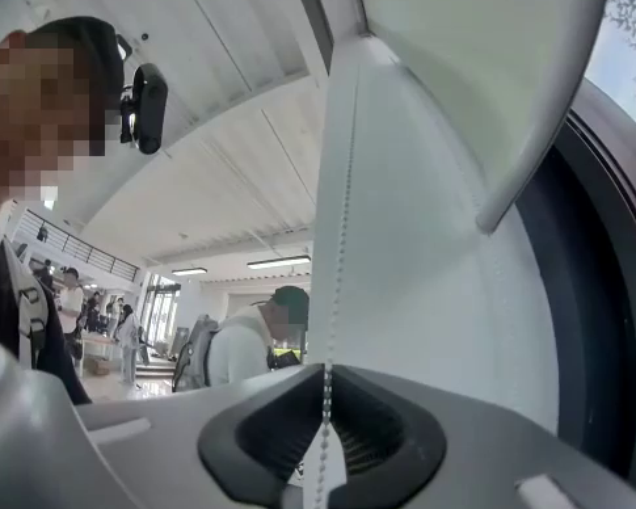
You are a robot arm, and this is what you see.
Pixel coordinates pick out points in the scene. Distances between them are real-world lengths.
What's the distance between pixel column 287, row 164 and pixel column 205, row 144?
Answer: 0.97 m
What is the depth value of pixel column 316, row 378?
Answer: 0.09 m
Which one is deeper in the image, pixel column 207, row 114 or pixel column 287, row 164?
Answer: Pixel column 287, row 164
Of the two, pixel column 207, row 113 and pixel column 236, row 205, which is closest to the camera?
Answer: Pixel column 207, row 113
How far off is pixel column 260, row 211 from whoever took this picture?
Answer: 3.01 m
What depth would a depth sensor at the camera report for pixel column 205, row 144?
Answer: 1.93 m
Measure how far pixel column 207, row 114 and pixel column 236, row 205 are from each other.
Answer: 1.43 m
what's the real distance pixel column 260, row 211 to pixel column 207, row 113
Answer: 1.60 m
